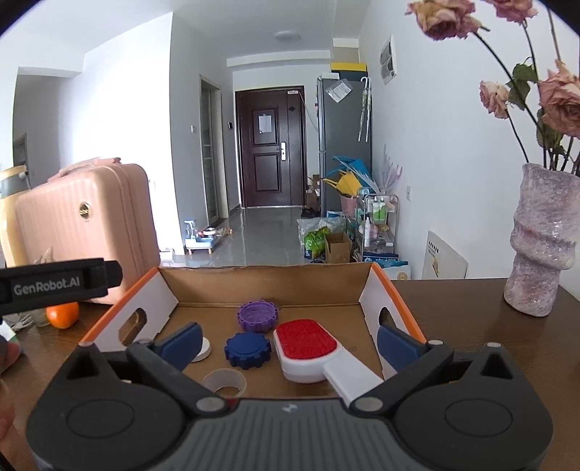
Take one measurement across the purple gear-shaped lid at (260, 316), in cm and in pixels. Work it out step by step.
Physical span ≈ 5.3 cm
Edge pixels: (237, 316), (278, 316)
Span in pixels = 278 − 237 = 41 px
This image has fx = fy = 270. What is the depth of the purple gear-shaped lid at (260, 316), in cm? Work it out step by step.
Distance from the camera = focal length × physical span ÷ span in pixels = 270 × 5.3 ÷ 41 = 34.9 cm
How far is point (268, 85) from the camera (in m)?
3.757
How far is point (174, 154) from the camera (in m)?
2.366
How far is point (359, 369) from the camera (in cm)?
17.3
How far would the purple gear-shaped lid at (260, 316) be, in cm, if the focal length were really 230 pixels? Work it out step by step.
Distance from the camera = focal length × physical span ÷ span in pixels = 230 × 5.3 ÷ 41 = 29.7 cm
